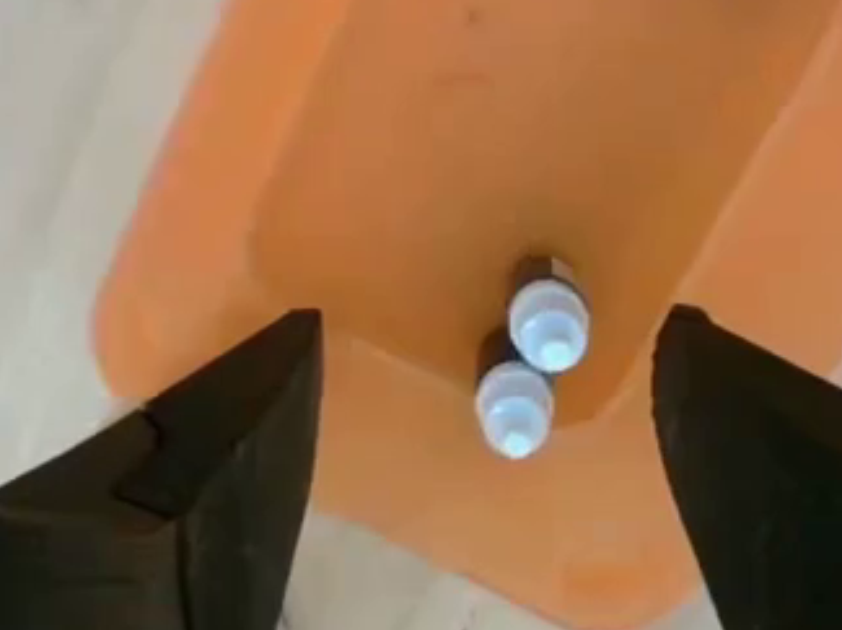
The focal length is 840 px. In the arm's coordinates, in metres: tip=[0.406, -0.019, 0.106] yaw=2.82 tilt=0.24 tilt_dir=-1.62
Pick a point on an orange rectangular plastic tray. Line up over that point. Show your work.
Orange rectangular plastic tray: at (594, 73)
Where the gripper would land: (462, 232)
Offset right in the picture ≈ 0.033 m
Offset up in the picture ≈ 0.040 m
Picture right, in the arm's axes = (cos(yaw), sin(yaw)) = (cos(2.82), sin(2.82)) = (-0.949, 0.316)
Picture up, in the arm's axes = (-sin(yaw), cos(yaw)) = (-0.316, -0.949)
Move = offset right × picture right + offset up × picture up = 0.033 × (-0.949, 0.316) + 0.040 × (-0.316, -0.949) = (-0.044, -0.028) m
New position = tip + move = (0.406, -0.019) + (-0.044, -0.028) = (0.362, -0.047) m
Length of the move = √((-0.044)² + (-0.028)²) = 0.052 m
Lined up already (within 0.02 m)? 0.052 ≥ 0.02, so no
